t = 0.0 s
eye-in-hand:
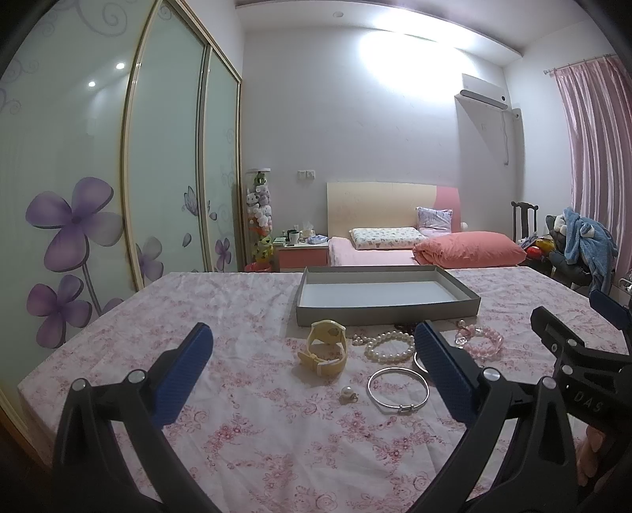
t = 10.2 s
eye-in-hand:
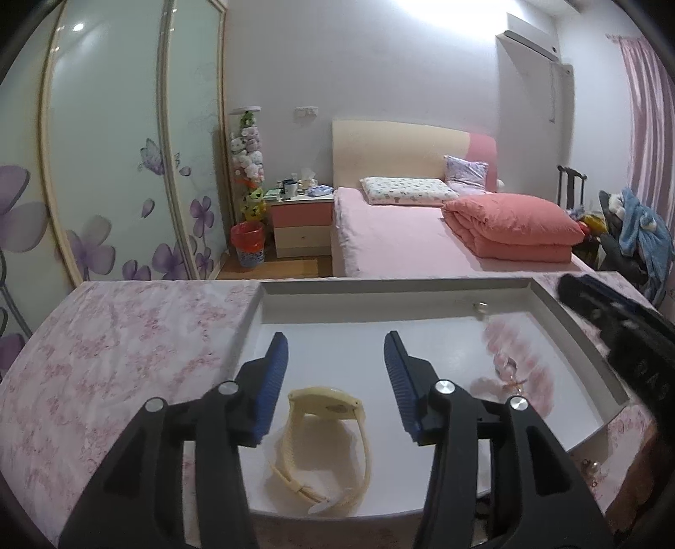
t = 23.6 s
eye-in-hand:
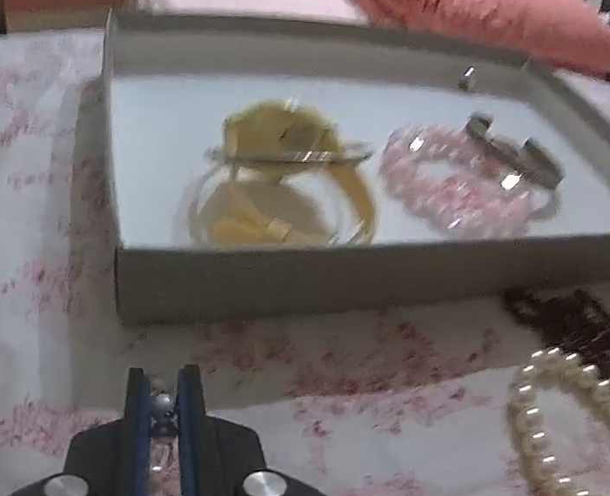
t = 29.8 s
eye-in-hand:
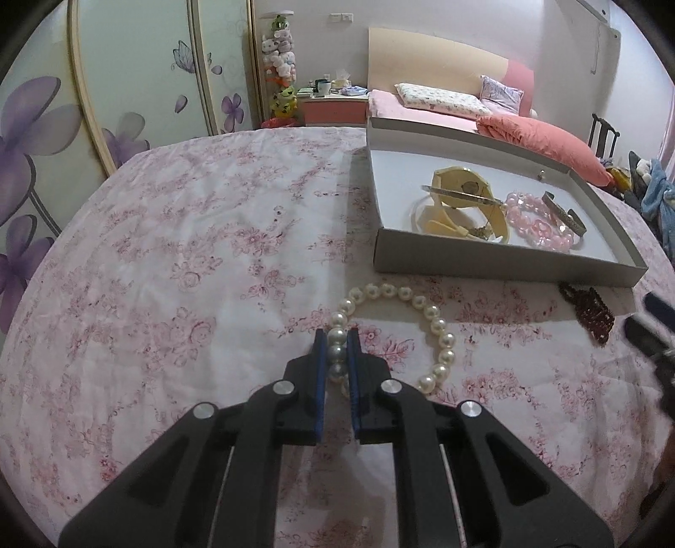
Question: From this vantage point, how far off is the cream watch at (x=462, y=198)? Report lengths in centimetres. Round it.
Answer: 16 cm, roughly.

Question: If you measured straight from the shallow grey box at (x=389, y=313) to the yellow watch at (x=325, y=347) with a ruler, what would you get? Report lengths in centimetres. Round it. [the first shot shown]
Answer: That's roughly 12 cm.

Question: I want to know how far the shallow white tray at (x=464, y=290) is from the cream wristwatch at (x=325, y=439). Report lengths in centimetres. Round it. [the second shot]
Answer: Looks like 21 cm.

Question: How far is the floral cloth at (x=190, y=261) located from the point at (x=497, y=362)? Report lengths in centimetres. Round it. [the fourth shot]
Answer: My estimate is 21 cm.

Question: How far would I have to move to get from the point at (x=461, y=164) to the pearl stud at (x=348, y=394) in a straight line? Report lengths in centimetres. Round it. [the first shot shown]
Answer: Roughly 288 cm in a straight line.

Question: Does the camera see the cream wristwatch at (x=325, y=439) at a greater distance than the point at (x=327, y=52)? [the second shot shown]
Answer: No

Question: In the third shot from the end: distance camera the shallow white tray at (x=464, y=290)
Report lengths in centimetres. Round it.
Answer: Roughly 26 cm from the viewpoint.

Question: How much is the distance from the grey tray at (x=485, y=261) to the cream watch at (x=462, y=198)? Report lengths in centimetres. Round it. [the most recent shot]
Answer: 5 cm or so.

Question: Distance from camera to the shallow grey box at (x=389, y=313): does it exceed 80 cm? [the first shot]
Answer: No

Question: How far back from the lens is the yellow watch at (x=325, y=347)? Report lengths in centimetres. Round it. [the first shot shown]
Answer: The yellow watch at (x=325, y=347) sits about 32 cm away.

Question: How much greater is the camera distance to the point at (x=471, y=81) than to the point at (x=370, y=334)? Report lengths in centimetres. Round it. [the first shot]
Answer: 150 cm more distance.

